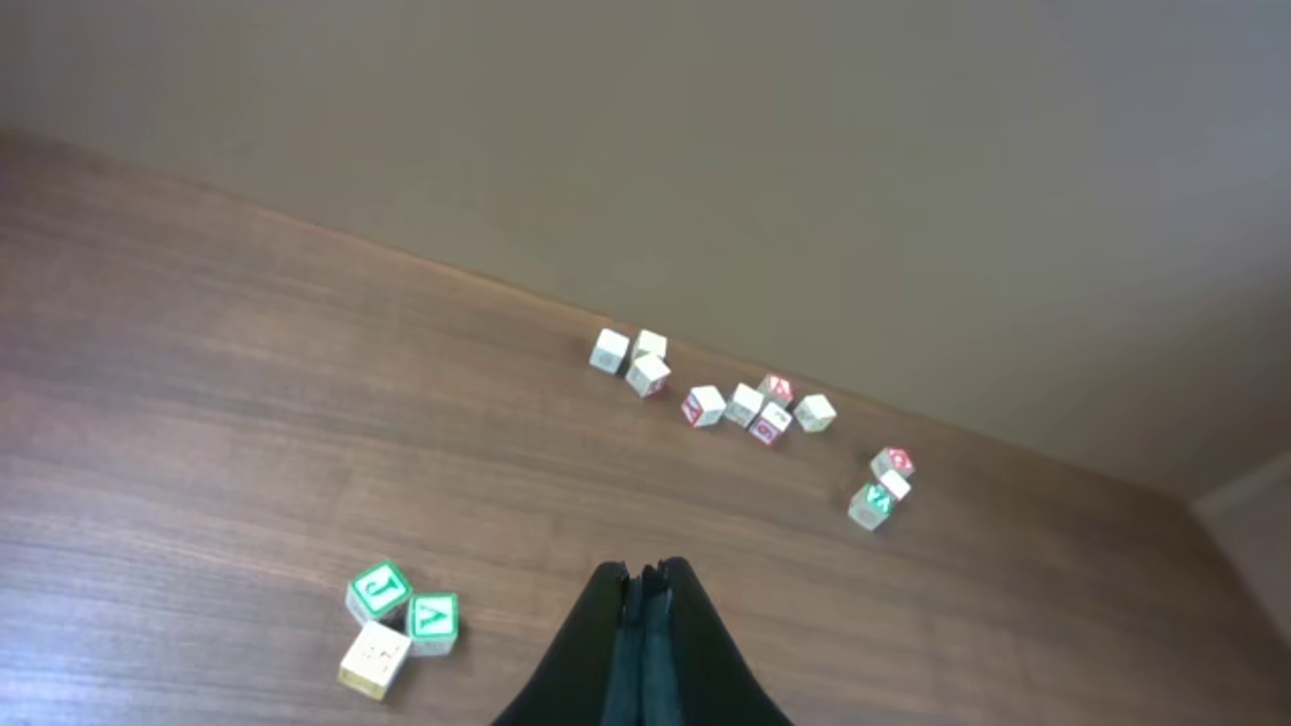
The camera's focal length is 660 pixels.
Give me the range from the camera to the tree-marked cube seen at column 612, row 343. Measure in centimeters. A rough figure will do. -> 68 centimeters.
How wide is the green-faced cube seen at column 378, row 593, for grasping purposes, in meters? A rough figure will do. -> 0.04 meters.
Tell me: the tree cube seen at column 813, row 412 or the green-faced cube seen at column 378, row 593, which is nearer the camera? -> The green-faced cube.
